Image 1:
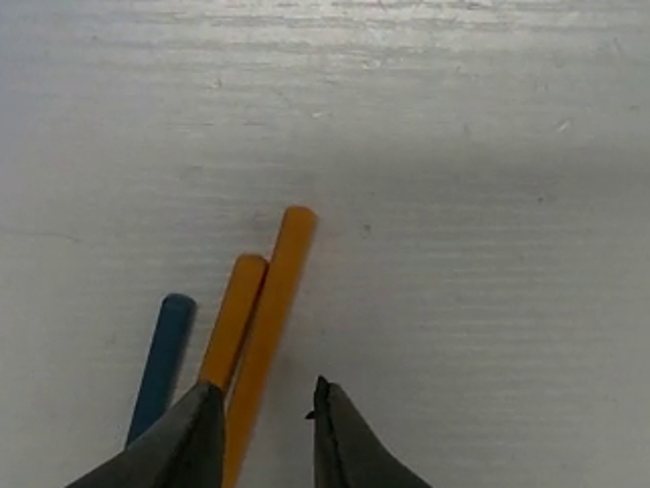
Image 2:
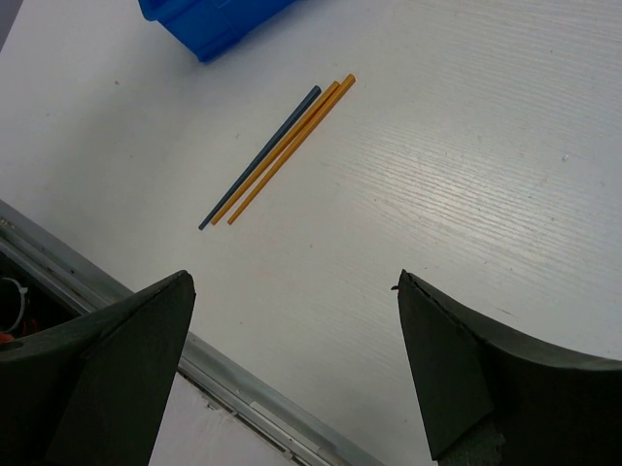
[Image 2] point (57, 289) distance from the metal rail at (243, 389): 0.27 m
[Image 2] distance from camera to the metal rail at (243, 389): 0.36 m
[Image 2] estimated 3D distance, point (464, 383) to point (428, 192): 0.26 m
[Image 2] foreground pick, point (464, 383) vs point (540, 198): point (464, 383)
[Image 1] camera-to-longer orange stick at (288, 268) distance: 0.18 m
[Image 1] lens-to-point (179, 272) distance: 0.18 m
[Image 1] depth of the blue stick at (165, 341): 0.18 m
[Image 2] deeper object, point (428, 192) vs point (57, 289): point (57, 289)
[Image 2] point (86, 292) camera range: 0.45 m
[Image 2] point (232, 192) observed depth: 0.39 m
